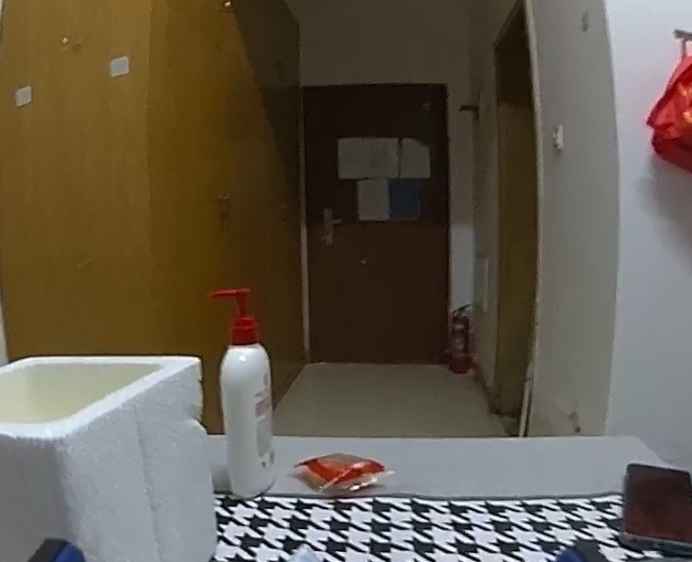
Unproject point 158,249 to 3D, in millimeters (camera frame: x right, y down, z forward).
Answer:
(-549, -104, 1595)

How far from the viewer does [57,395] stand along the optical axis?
1.322 ft

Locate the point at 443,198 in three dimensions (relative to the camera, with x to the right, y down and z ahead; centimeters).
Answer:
(69.2, -59.7, 393.6)

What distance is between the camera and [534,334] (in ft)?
7.21

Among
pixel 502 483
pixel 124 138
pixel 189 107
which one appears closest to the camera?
pixel 502 483

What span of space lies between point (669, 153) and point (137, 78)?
145.4 cm

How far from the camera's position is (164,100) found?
1612mm

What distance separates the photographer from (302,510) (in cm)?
47.6

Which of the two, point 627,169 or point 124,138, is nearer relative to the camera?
point 627,169

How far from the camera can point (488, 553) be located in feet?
1.31

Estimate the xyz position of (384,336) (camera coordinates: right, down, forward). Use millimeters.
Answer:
(279, 402, 4058)

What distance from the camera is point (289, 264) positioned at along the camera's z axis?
3.58 meters

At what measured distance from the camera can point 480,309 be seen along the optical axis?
3.56 meters

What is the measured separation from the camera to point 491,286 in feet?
10.23

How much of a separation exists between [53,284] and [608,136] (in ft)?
5.47

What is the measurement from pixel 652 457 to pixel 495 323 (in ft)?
7.84

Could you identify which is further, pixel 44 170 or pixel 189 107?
pixel 189 107

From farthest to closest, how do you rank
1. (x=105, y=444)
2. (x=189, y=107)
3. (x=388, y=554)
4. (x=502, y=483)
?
(x=189, y=107)
(x=502, y=483)
(x=388, y=554)
(x=105, y=444)

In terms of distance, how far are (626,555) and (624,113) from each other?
4.011 feet

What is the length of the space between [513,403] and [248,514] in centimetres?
264.2

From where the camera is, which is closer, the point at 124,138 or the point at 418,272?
the point at 124,138

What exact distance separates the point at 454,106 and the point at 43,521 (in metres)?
3.99

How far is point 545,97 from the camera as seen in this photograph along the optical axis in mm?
1965
